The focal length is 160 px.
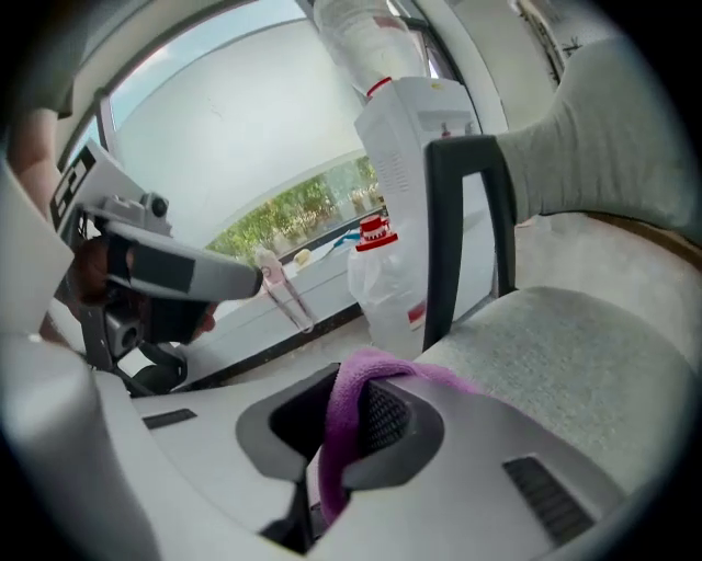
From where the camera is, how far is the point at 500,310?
0.162 metres

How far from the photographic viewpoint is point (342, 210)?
108.0cm

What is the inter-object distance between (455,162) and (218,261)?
0.192 meters

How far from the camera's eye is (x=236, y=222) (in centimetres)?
89.0

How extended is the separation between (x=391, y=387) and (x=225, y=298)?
0.105 metres

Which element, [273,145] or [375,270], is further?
[273,145]

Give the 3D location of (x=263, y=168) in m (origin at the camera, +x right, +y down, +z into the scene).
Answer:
(-0.480, -0.666, 0.777)

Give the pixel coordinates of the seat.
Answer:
(569, 352)

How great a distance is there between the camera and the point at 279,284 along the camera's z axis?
0.749m

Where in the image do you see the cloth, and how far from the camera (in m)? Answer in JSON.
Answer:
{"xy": [342, 422], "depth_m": 0.083}

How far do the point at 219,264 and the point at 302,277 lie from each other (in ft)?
2.289

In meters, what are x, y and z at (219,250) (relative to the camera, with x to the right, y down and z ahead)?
(-0.844, -0.223, 0.928)

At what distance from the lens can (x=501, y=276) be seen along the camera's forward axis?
0.205 m

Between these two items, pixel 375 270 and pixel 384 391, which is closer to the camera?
pixel 384 391

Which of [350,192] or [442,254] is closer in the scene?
[442,254]

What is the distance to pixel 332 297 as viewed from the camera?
85.5 centimetres

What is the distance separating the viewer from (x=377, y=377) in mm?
88

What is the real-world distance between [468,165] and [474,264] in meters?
0.552

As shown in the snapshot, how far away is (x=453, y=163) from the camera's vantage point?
0.355 feet
